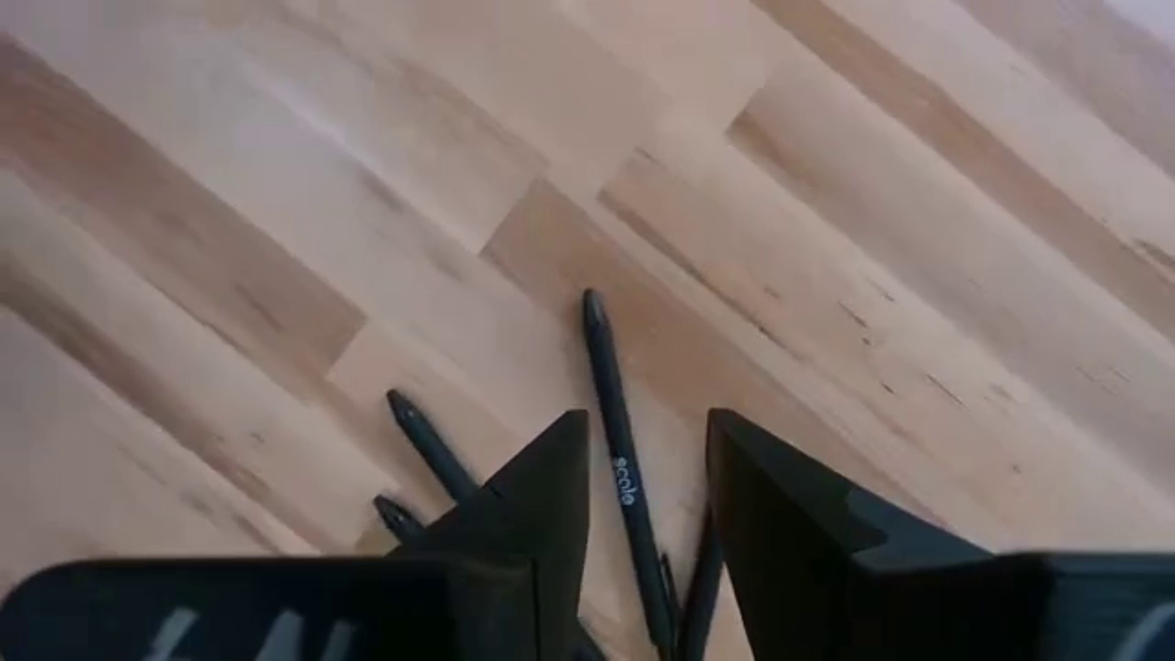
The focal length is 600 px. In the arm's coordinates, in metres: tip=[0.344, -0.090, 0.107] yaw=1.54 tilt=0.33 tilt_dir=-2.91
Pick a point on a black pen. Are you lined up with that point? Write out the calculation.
Black pen: pixel (597, 329)
Going straight down, the gripper lands at: (650, 365)
Gap right in the picture ~ -0.019 m
Gap up in the picture ~ 0.014 m
Picture right, in the arm's axes = (cos(yaw), sin(yaw)) = (cos(1.54), sin(1.54)) = (0.031, 1.000)
Picture up, in the arm's axes = (-sin(yaw), cos(yaw)) = (-1.000, 0.031)
Move = gap right * picture right + gap up * picture up = -0.019 * (0.031, 1.000) + 0.014 * (-1.000, 0.031) = (-0.015, -0.019) m
Goal = tip + move = (0.344, -0.090) + (-0.015, -0.019) = (0.329, -0.109) m
Length of the move = sqrt((-0.015)**2 + (-0.019)**2) = 0.024 m
Lined up (within 0.02 m)? 0.024 >= 0.02, so no
